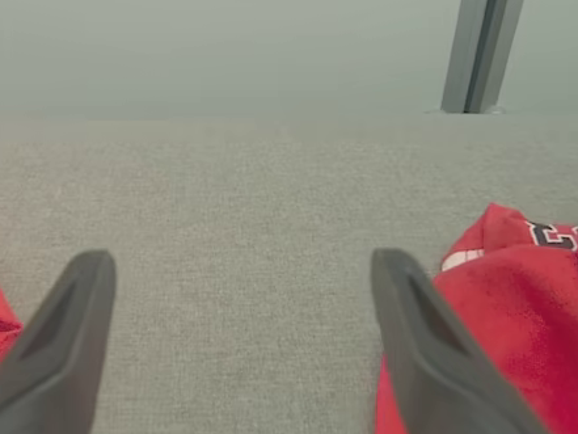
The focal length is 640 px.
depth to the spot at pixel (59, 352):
79mm
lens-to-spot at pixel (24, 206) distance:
342mm
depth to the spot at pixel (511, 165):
398mm
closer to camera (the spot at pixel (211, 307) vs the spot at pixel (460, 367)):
The spot at pixel (460, 367)
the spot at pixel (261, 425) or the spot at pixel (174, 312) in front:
The spot at pixel (261, 425)
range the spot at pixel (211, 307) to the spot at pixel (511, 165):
217mm
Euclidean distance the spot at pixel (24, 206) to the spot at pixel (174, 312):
125mm
